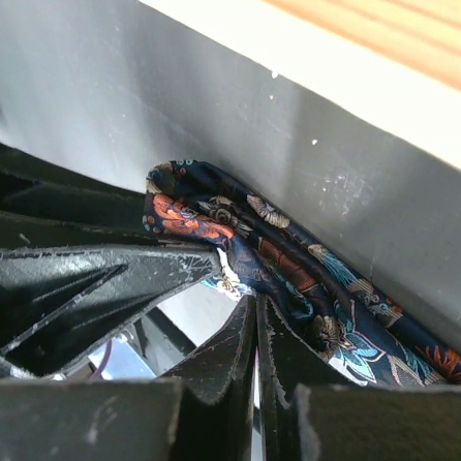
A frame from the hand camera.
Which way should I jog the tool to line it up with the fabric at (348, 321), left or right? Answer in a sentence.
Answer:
With the gripper as reference, the fabric sits to the right.
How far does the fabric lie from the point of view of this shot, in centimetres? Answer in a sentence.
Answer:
Along the camera's viewing axis, the fabric is 12.8cm out.
